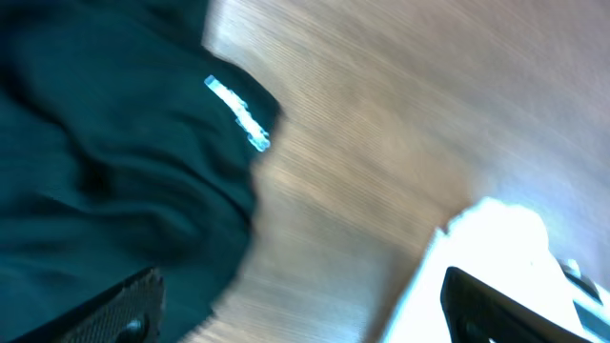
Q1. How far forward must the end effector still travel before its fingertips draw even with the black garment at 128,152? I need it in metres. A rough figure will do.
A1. Around 0.10m forward.

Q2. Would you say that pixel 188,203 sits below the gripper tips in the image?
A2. No.

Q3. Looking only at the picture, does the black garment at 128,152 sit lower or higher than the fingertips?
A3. In the picture, the black garment at 128,152 appears higher than the fingertips.

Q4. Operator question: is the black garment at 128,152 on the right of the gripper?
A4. no

